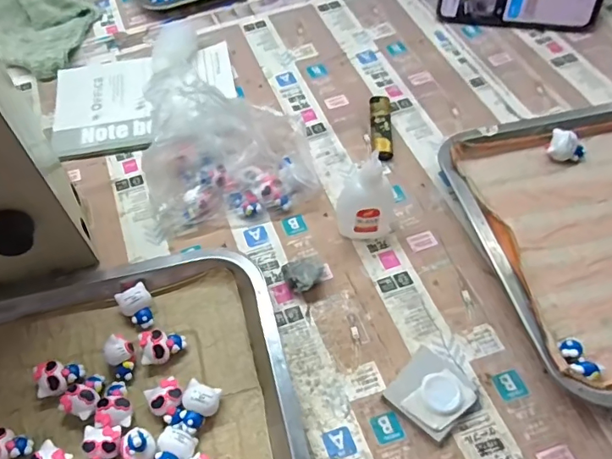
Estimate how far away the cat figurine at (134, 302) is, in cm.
38.3
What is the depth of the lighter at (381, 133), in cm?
48.3
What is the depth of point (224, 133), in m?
0.377
